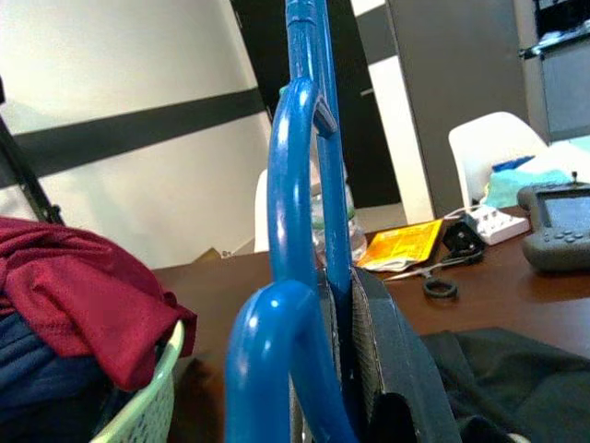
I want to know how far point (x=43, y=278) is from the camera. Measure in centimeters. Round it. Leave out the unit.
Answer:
26
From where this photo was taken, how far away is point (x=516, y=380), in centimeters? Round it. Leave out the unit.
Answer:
26
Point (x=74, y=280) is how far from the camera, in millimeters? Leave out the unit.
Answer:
263
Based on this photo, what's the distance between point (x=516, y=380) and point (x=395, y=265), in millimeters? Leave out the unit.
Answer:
296
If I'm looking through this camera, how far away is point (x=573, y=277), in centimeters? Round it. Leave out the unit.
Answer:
40
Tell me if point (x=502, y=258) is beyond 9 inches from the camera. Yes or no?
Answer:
yes
